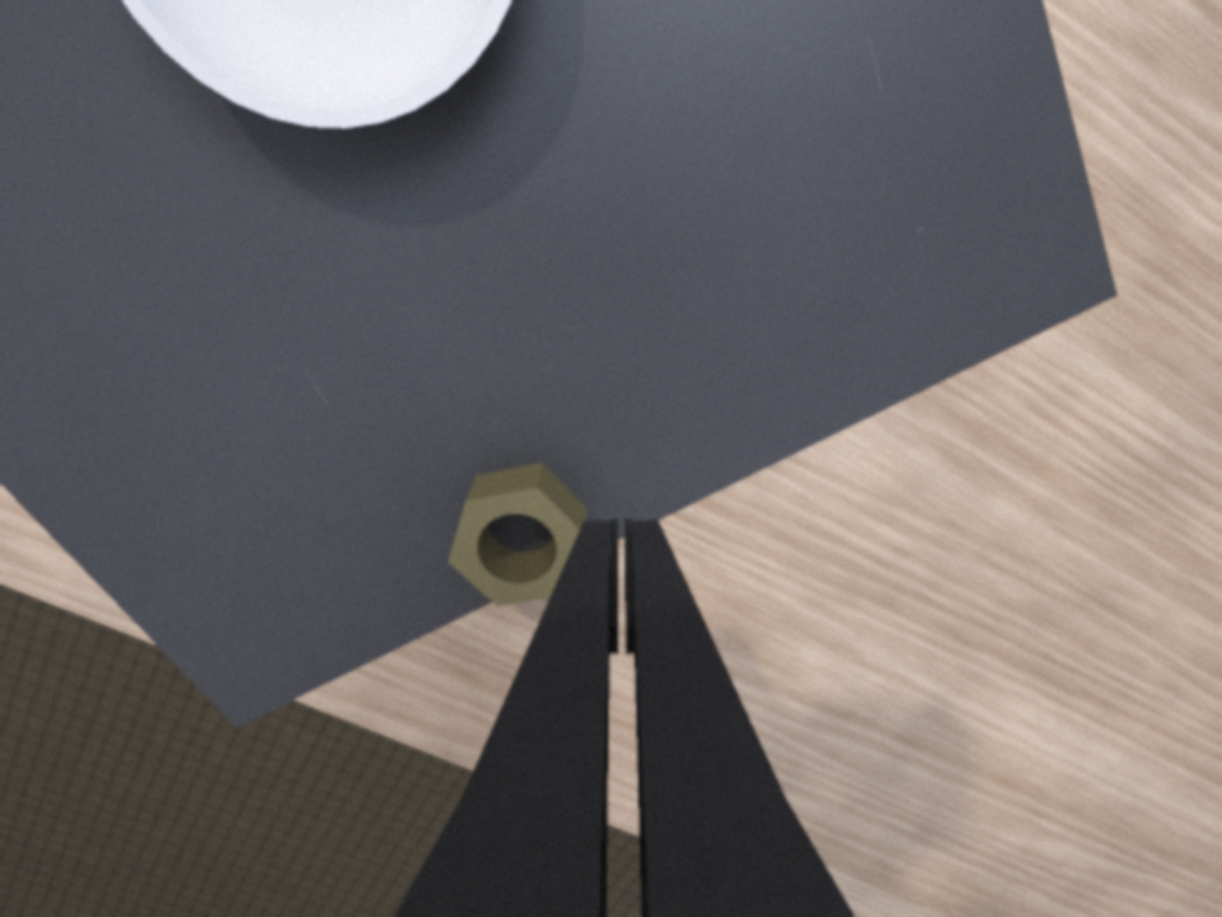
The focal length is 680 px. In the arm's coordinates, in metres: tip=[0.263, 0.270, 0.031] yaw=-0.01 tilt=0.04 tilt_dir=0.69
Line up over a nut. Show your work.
Nut: at (503, 562)
Where the gripper would land: (610, 396)
Gap right in the image ≈ -0.031 m
Gap up in the image ≈ -0.045 m
Image right, in the arm's axes = (cos(yaw), sin(yaw)) = (cos(-0.01), sin(-0.01)) = (1.000, -0.010)
Image up, in the arm's axes = (-sin(yaw), cos(yaw)) = (0.010, 1.000)
Move = gap right × image right + gap up × image up = -0.031 × (1.000, -0.010) + (-0.045) × (0.010, 1.000) = (-0.031, -0.045) m
New position = tip + move = (0.263, 0.270) + (-0.031, -0.045) = (0.232, 0.225) m
Length of the move = √((-0.031)² + (-0.045)²) = 0.055 m
Already lined up (within 0.02 m)? 0.055 ≥ 0.02, so no
